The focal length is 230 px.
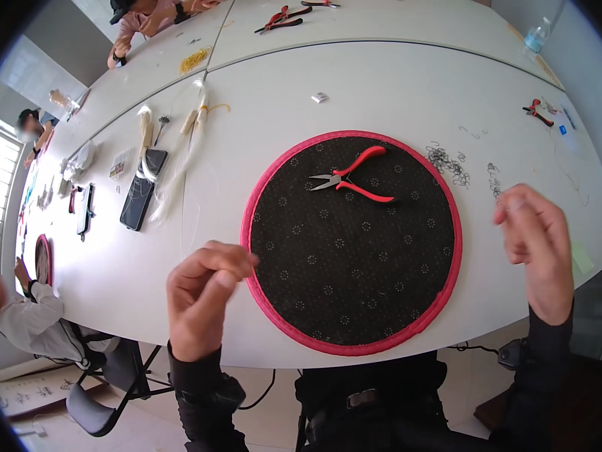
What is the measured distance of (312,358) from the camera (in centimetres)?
25.8

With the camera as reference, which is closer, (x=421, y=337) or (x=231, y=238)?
(x=421, y=337)

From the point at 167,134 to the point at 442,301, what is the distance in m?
0.569

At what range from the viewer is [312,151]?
0.315m

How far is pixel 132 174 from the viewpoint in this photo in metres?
0.404

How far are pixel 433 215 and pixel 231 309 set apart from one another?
30.0cm

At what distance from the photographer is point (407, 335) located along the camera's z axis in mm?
241

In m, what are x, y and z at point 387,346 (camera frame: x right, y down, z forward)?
(0.106, 0.148, 0.243)

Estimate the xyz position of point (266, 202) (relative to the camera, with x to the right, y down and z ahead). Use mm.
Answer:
(-47, -32, 309)

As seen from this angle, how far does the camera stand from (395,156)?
293 mm

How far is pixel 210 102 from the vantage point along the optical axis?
398mm

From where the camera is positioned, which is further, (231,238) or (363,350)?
(231,238)

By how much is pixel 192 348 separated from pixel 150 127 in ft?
1.607

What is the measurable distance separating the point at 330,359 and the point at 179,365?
0.181m

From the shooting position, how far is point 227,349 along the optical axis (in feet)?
0.938

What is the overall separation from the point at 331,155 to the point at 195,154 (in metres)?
0.239

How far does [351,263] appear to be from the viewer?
0.275m

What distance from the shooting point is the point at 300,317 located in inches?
10.65

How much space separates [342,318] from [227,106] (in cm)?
41.3

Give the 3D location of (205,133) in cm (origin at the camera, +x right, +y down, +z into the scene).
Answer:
(-17.7, -17.2, 37.7)
